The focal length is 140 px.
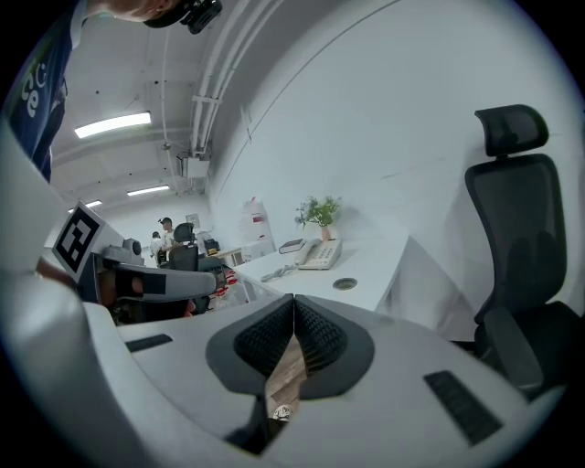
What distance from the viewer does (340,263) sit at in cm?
51.4

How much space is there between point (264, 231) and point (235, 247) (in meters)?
1.787

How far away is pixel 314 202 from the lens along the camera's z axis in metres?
0.824

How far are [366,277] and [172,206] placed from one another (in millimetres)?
6085

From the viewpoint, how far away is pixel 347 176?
2.534ft

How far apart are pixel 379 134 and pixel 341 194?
408 mm

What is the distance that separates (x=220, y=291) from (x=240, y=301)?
9.80 inches

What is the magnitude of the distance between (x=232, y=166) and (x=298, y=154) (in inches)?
65.10

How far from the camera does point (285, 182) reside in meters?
1.227

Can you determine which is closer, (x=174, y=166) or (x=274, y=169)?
(x=274, y=169)

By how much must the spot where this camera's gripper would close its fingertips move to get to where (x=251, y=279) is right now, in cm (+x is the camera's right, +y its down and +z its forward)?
(-18.0, 17.9, 51.0)

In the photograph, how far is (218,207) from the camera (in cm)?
353.5

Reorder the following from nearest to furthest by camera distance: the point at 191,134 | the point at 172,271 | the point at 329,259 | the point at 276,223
the point at 172,271 → the point at 329,259 → the point at 276,223 → the point at 191,134

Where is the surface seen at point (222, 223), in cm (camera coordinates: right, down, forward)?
(-187.1, -17.6, 352.2)

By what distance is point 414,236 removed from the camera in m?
0.553

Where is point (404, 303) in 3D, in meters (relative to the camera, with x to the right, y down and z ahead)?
(0.665, 0.436, 0.621)

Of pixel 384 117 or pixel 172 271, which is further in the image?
pixel 384 117

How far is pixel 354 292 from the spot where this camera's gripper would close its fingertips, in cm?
27.2

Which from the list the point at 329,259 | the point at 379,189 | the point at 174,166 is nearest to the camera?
the point at 329,259

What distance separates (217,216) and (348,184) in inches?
161.30

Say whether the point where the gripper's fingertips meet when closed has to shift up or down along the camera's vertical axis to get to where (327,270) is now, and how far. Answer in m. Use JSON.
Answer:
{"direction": "down", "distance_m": 0.095}

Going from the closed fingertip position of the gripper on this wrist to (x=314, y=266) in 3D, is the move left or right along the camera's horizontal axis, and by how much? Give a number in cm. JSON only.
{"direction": "right", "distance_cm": 9.6}

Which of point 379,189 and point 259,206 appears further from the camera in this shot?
point 259,206

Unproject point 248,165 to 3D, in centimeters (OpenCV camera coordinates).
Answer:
(-59.0, -87.3, 173.8)

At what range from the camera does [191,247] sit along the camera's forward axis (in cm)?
126.7

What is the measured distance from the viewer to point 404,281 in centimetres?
61.8

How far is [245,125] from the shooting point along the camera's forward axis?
1.586 meters
